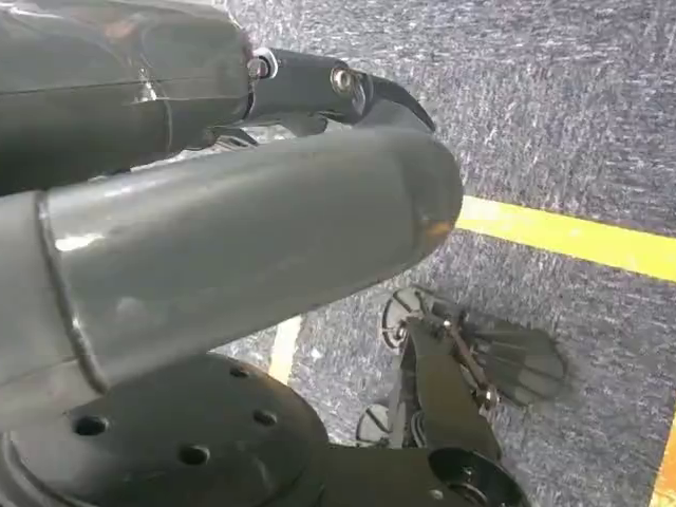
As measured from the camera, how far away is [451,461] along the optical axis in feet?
0.869

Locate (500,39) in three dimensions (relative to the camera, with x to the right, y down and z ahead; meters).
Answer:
(0.207, -0.275, 0.595)

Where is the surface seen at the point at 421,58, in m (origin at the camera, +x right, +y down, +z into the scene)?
(0.119, -0.279, 0.656)

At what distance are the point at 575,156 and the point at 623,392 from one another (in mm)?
272

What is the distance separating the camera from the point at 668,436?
1.639 feet

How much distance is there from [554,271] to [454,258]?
122mm

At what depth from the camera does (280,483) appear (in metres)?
0.137

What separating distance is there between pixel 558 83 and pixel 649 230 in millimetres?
198

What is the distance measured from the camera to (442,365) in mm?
411

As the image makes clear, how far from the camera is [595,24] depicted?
21.05 inches

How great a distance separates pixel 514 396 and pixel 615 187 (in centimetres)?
27.3

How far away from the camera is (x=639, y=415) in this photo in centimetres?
51.3

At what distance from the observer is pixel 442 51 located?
640 mm

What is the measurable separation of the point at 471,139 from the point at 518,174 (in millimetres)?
79

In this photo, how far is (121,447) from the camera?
129 millimetres

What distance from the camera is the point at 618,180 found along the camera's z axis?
1.711 feet

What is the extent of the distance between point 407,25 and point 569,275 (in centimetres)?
41.6

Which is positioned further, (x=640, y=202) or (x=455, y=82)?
(x=455, y=82)

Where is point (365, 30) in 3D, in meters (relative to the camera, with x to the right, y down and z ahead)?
(0.042, -0.349, 0.709)

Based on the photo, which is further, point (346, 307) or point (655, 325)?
point (346, 307)

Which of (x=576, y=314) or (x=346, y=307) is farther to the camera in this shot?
(x=346, y=307)
